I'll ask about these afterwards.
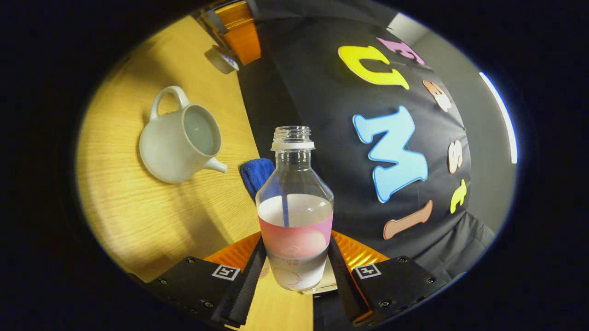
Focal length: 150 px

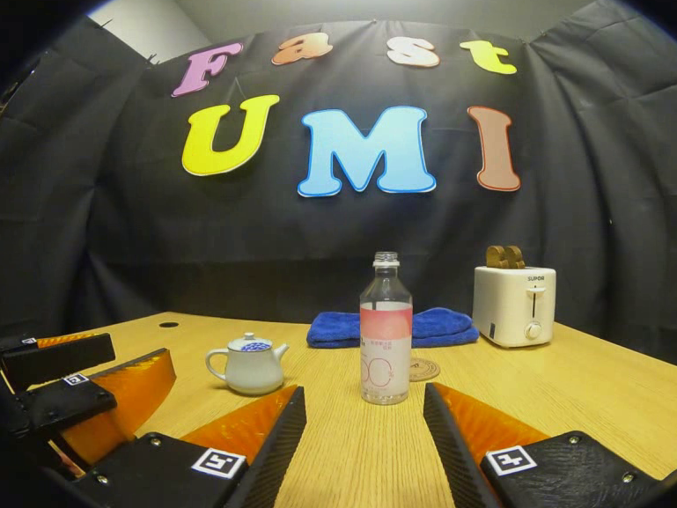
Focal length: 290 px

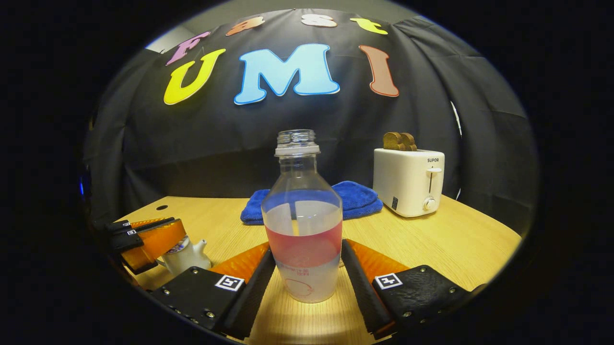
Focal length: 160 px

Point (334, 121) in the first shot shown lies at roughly forty-five centimetres from the camera.
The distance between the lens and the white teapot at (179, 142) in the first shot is nine centimetres.
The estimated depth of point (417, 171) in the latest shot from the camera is twenty-five centimetres.
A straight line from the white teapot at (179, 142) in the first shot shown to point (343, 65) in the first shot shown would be sixty-one centimetres long.
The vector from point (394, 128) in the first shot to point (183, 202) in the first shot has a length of sixty-five centimetres.
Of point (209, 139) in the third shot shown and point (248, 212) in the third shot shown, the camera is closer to point (248, 212) in the third shot shown.
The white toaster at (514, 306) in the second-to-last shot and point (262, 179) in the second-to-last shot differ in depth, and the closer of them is the white toaster at (514, 306) in the second-to-last shot.
